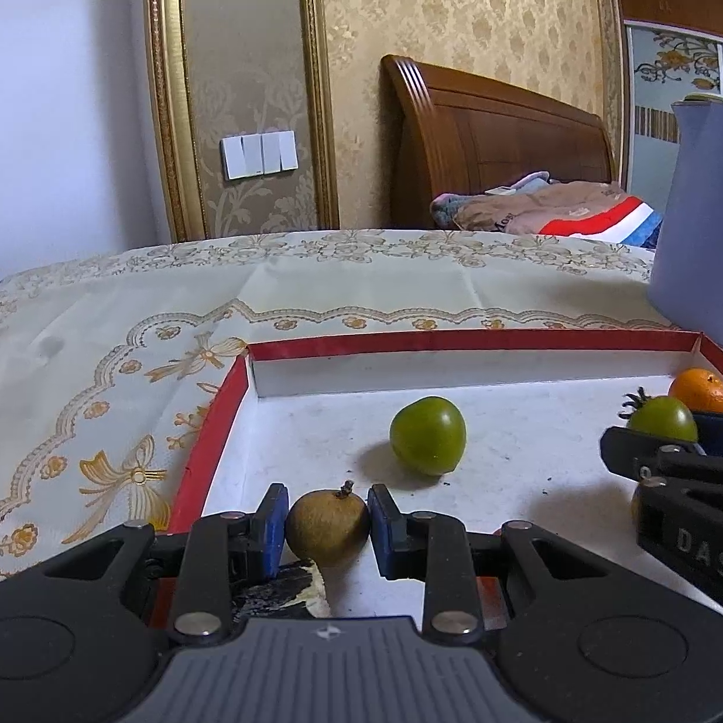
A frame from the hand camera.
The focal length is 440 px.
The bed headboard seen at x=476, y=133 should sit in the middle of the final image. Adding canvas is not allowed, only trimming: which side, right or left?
left
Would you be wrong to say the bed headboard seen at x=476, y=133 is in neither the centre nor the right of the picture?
yes
